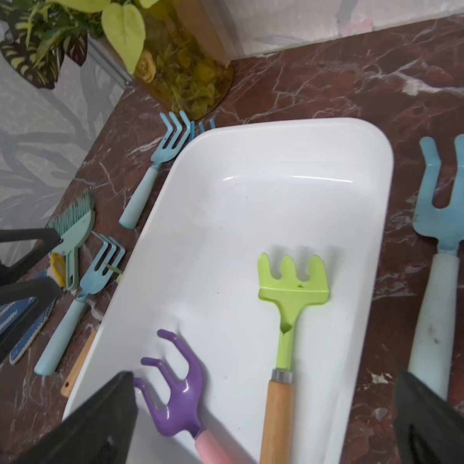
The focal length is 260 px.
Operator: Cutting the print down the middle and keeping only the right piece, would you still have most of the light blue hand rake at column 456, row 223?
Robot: yes
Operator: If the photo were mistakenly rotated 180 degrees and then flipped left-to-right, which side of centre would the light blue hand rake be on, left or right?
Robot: right
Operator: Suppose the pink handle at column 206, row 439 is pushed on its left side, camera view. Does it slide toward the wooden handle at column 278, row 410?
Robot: yes
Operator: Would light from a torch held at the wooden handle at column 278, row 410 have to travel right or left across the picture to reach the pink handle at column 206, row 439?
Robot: left
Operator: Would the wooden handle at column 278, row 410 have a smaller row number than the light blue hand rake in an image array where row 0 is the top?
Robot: no
